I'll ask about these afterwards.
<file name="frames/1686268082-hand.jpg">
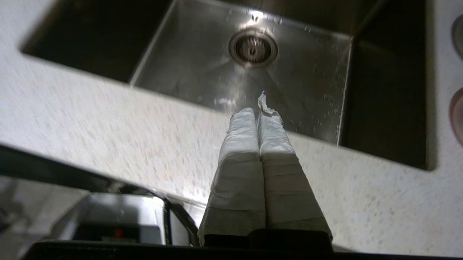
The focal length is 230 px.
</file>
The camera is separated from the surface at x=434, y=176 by 24 cm.
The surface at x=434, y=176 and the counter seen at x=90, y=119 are 37 cm apart.
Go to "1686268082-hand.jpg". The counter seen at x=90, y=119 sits 24 cm from the camera.
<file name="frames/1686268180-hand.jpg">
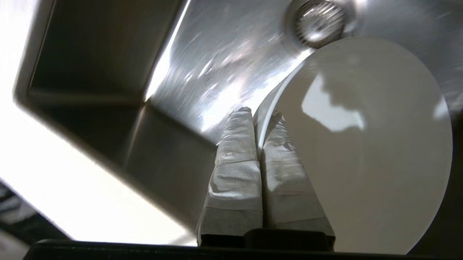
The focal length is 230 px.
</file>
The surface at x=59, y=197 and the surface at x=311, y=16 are 44 cm apart.
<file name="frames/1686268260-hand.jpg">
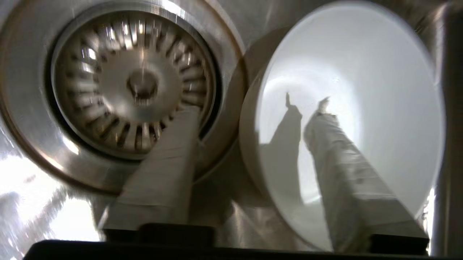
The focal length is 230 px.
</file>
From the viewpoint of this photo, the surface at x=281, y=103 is 17 cm away.
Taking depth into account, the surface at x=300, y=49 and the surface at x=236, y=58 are 4 cm apart.
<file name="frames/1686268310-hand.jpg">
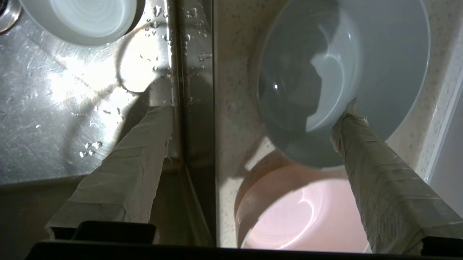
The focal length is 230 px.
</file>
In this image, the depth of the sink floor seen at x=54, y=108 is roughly 33 cm.
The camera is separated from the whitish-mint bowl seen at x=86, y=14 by 31 cm.
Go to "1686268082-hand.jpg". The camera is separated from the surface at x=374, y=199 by 23 cm.
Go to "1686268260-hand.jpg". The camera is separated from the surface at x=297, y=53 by 16 cm.
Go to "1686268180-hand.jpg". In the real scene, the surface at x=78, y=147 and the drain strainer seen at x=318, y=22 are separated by 39 cm, point to point.
